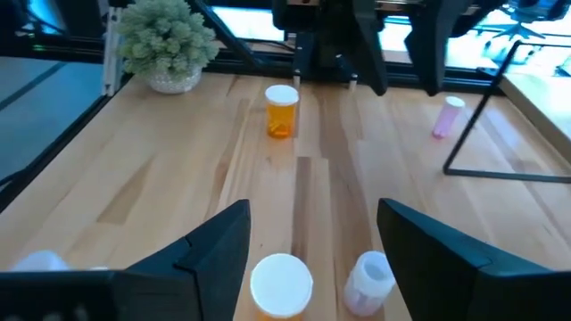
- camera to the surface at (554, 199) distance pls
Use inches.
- Approx. 14.6 inches.
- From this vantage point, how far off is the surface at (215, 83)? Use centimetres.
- Approx. 53.5 centimetres.
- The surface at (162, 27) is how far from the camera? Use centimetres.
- Approx. 40.4 centimetres.
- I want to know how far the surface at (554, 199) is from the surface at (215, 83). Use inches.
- Approx. 21.5 inches.
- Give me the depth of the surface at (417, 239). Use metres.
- Approx. 0.079 metres.
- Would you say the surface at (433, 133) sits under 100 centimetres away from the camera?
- Yes.
